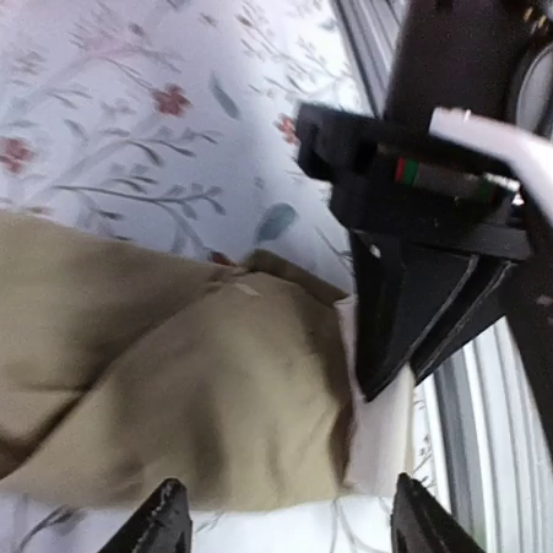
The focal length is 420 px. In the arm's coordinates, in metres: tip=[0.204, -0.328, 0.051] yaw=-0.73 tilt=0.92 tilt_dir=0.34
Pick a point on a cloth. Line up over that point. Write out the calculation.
Cloth: pixel (107, 368)
Where the gripper would land: (227, 480)
Offset right in the image ≈ -0.040 m
Offset up in the image ≈ 0.034 m
Image right, in the arm's axes = (cos(yaw), sin(yaw)) = (cos(-0.73), sin(-0.73)) = (0.745, -0.667)
Image up, in the arm's axes = (-sin(yaw), cos(yaw)) = (0.667, 0.745)
Move = offset right * image right + offset up * image up = -0.040 * (0.745, -0.667) + 0.034 * (0.667, 0.745) = (-0.007, 0.052) m
New position = tip + move = (0.204, -0.328) + (-0.007, 0.052) = (0.197, -0.276) m
Distance to move = sqrt((-0.007)^2 + 0.052^2) = 0.052 m
Already lined up (within 0.02 m)? 0.052 >= 0.02, so no
